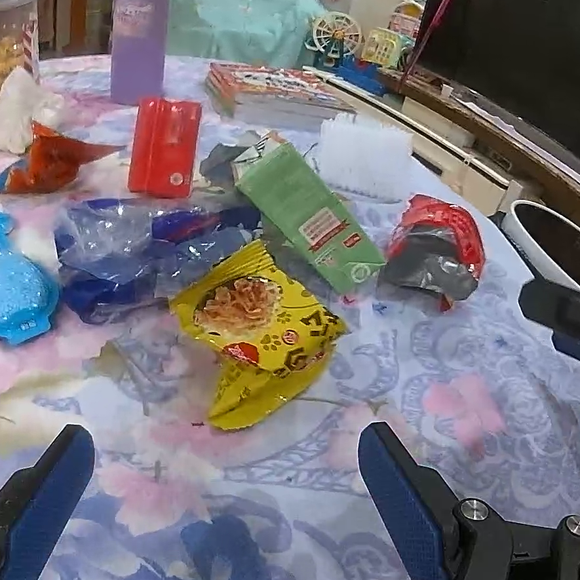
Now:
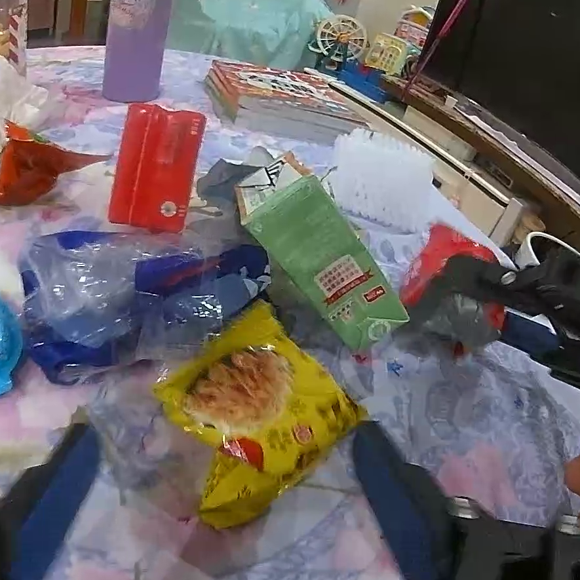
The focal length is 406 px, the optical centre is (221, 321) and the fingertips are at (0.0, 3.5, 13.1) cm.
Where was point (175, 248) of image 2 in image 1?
[184, 207]
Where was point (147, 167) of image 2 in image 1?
[157, 147]
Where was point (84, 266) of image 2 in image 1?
[110, 224]
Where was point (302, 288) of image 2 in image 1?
[289, 237]
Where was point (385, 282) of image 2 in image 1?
[359, 230]
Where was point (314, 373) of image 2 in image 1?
[298, 292]
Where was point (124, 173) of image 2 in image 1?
[138, 152]
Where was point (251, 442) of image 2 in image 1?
[248, 345]
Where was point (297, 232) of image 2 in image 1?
[280, 191]
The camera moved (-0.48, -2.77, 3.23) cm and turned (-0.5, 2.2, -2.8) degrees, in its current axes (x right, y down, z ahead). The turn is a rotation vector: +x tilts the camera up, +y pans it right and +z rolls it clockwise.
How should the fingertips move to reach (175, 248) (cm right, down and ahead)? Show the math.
Same point in image 1: (184, 207)
Lens distortion: too large to triangulate
Depth ≈ 14.8 cm
Right of the camera = (x - centre x) × depth / focal length = (175 - 221) × 14.8 / 406 = -1.7 cm
Down from the camera = (y - centre y) × depth / focal length = (248 - 321) × 14.8 / 406 = -2.7 cm
Offset = (right, down, depth) - fingertips = (-1.7, -2.7, 14.8) - (0.0, 3.5, 13.1) = (-1.7, -6.2, 1.7) cm
Between the fingers? no
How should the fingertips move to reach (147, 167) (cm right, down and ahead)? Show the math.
Same point in image 1: (157, 147)
Lens distortion: too large to triangulate
Depth ≈ 14.5 cm
Right of the camera ≈ -2.8 cm
Down from the camera ≈ -5.9 cm
Offset = (right, down, depth) - fingertips = (-2.8, -5.9, 14.5) - (0.0, 3.5, 13.1) = (-2.8, -9.4, 1.4) cm
Between the fingers? no
